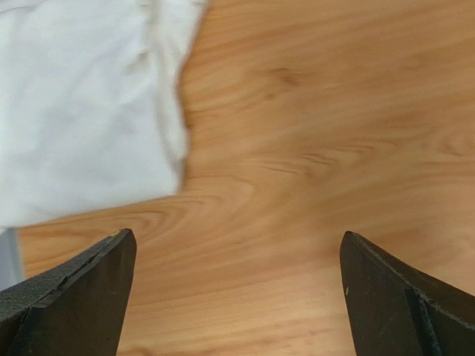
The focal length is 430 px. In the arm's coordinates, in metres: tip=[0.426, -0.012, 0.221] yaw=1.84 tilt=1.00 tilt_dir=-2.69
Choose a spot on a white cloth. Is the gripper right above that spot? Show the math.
White cloth: at (40, 81)
Spot straight below the gripper: (307, 239)
Offset right in the image ≈ -0.233 m
Offset up in the image ≈ 0.139 m
Image right, in the arm's axes = (cos(yaw), sin(yaw)) = (cos(1.84), sin(1.84)) = (-0.266, 0.964)
Image up, in the arm's axes = (-sin(yaw), cos(yaw)) = (-0.964, -0.266)
Move = offset right × image right + offset up × image up = -0.233 × (-0.266, 0.964) + 0.139 × (-0.964, -0.266) = (-0.072, -0.262) m
Goal = tip + move = (0.426, -0.012) + (-0.072, -0.262) = (0.354, -0.274) m
Distance to move = √((-0.072)² + (-0.262)²) = 0.272 m
Lined up (within 0.02 m)? 0.272 ≥ 0.02, so no
